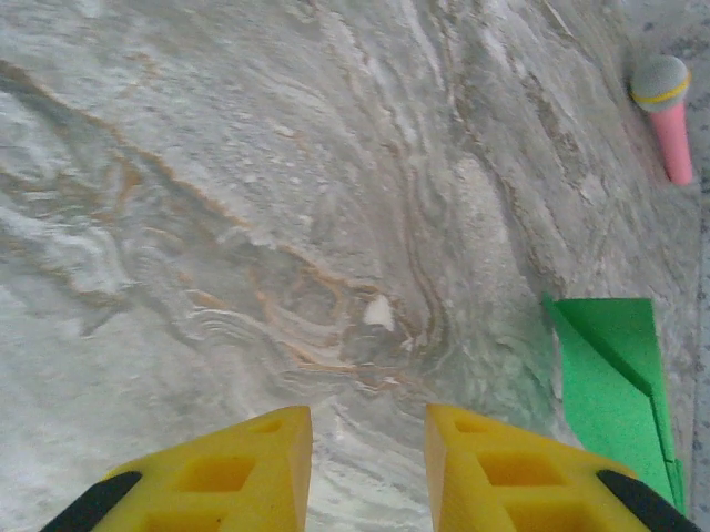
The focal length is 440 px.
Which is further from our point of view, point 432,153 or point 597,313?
point 597,313

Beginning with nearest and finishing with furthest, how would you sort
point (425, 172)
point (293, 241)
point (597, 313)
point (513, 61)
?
point (293, 241)
point (425, 172)
point (597, 313)
point (513, 61)

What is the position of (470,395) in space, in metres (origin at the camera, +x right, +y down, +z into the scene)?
(0.071, 0.083, 0.280)

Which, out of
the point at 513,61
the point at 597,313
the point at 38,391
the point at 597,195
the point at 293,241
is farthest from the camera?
the point at 597,195

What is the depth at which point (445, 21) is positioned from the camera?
279mm

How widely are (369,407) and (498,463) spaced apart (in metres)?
0.162

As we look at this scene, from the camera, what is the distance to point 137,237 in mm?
160

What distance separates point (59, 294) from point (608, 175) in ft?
1.526

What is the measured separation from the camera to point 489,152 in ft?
0.998

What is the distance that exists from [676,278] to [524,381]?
37.9 centimetres

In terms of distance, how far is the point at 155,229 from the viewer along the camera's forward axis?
164 mm

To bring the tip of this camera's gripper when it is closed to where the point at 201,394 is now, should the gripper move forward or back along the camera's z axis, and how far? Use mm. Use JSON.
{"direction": "forward", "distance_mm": 79}

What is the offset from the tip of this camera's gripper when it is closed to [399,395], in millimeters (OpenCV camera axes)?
(20, 36, 147)

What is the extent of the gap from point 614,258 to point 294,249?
36.7 cm

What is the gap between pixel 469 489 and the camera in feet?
0.197

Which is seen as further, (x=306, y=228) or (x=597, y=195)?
(x=597, y=195)

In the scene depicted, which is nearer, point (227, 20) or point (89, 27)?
point (89, 27)

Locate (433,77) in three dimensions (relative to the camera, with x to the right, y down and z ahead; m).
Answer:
(0.045, -0.118, 0.270)

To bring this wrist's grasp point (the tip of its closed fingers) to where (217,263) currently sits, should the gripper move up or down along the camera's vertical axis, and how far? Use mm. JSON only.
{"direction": "up", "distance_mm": 36}

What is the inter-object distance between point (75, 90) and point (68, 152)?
2.2 cm

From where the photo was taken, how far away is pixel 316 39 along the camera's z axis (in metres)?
0.215

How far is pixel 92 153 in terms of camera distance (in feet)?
0.499

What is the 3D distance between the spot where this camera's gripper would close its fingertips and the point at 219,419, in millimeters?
105

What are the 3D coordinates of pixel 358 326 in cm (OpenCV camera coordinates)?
(-0.1, 3.1, 22.4)

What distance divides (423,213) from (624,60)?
38.5 cm

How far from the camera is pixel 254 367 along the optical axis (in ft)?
0.613

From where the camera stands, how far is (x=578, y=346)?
0.977 ft
